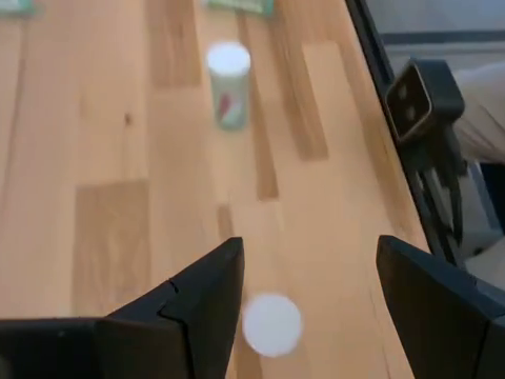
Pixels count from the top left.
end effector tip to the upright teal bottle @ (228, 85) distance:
13.4 cm.
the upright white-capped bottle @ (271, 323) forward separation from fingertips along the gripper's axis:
2.5 cm.
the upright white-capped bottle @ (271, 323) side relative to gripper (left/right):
Left.
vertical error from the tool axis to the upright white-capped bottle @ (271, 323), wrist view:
5.0 cm down.
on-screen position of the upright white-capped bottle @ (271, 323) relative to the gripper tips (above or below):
Below.
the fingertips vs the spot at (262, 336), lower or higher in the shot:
Higher.
